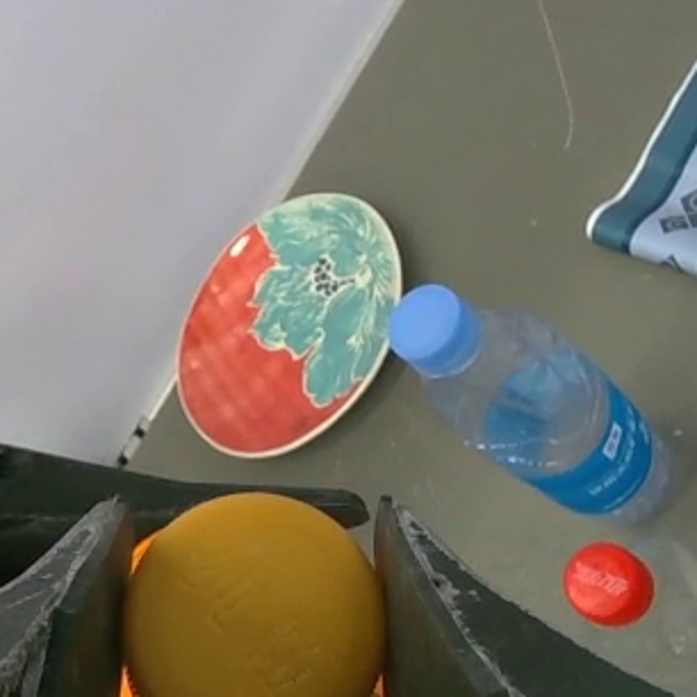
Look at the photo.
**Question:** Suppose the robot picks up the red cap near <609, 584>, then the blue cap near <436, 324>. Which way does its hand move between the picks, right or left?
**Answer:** left

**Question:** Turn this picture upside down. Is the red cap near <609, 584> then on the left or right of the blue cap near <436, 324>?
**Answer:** left

